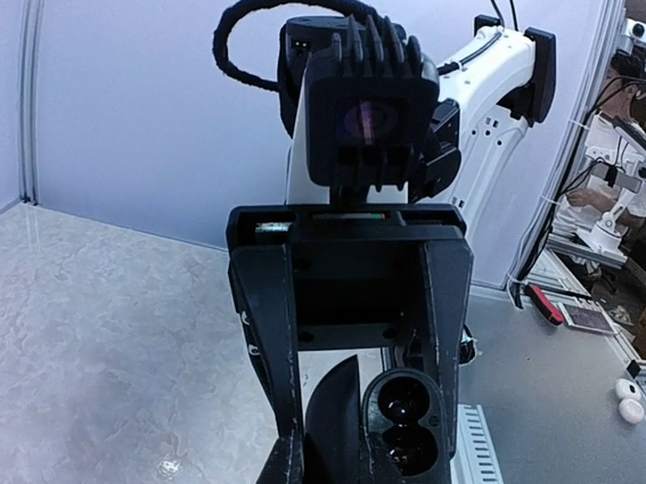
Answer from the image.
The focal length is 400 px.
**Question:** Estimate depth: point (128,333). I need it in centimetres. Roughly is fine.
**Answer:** Point (128,333) sits about 44 centimetres away.

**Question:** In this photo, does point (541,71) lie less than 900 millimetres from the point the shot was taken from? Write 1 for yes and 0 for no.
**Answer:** 1

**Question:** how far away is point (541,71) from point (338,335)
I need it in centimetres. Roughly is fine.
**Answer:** About 38 centimetres, straight-line.

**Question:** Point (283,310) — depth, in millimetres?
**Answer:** Depth: 128 millimetres.

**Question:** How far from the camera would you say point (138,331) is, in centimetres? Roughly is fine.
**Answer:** That's 45 centimetres.

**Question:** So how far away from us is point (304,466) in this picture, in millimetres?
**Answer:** The depth is 83 millimetres.

